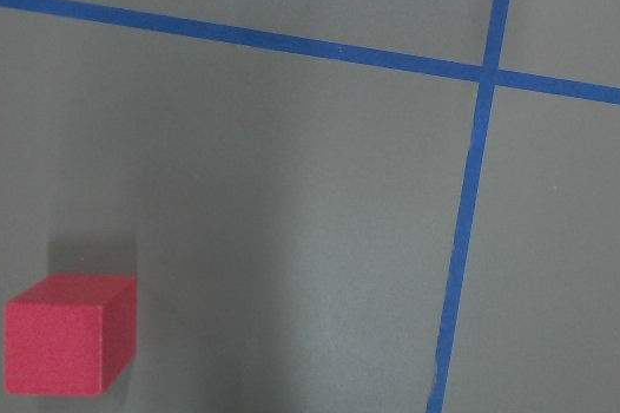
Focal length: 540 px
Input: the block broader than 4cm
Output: Yep
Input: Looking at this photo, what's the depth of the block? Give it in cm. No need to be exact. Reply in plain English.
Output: Close to 28cm.
